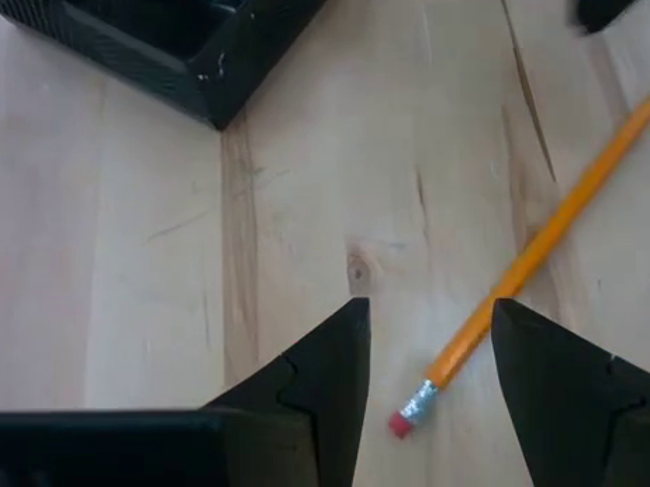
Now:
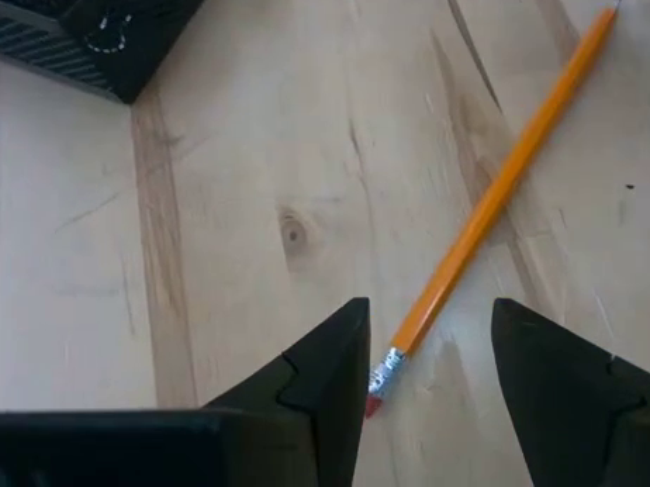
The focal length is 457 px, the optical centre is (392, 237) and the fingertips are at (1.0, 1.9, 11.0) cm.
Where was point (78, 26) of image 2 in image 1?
[197, 67]
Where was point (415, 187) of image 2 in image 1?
[471, 244]
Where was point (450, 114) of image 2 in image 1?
[510, 180]
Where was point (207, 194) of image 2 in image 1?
[284, 224]
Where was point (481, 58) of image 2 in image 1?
[543, 132]
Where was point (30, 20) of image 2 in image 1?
[158, 57]
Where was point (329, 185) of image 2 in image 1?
[395, 231]
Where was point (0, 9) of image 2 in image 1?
[135, 44]
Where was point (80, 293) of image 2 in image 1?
[164, 303]
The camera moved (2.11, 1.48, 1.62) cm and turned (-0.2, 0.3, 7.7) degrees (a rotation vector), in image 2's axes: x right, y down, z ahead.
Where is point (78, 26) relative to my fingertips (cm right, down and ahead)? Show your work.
Same point in image 1: (197, 67)
Lens distortion: small
With the camera's turn undone = (197, 67) rotated by (0.2, -0.3, -7.7) degrees = (173, 93)
Parallax in x = 173 - 78 = 95 px
Pixels from centre = 173 - 392 = -219 px
Depth = (focal length * move right - pixels from centre * move ahead) / parallax = (457 * 2.11 - (-219) * 1.62) / 95 = (964.27 - (-354.78)) / 95 = 1319.05 / 95 = 13.9 cm
Right of the camera ~ -9.7 cm
Down from the camera ~ -6.5 cm
Offset = (right, down, depth) - fingertips = (-9.7, -6.5, 13.9) - (1.0, 1.9, 11.0) = (-10.7, -8.4, 2.9) cm
Between the fingers? no
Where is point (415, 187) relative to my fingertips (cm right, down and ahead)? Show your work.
Same point in image 1: (471, 244)
Lens distortion: small
With the camera's turn undone = (471, 244) rotated by (0.2, -0.3, -7.7) degrees = (469, 232)
Parallax in x = 469 - 415 = 54 px
Pixels from centre = 469 - 392 = 77 px
Depth = (focal length * move right - pixels from centre * move ahead) / parallax = (457 * 2.11 - 77 * 1.62) / 54 = (964.27 - 124.74) / 54 = 839.53 / 54 = 15.5 cm
Right of the camera = (x - centre x) * depth / focal length = (415 - 392) * 15.5 / 457 = 0.8 cm
Down from the camera = (y - centre y) * depth / focal length = (187 - 237) * 15.5 / 457 = -1.7 cm
Offset = (right, down, depth) - fingertips = (0.8, -1.7, 15.5) - (1.0, 1.9, 11.0) = (-0.2, -3.6, 4.5) cm
Between the fingers? no
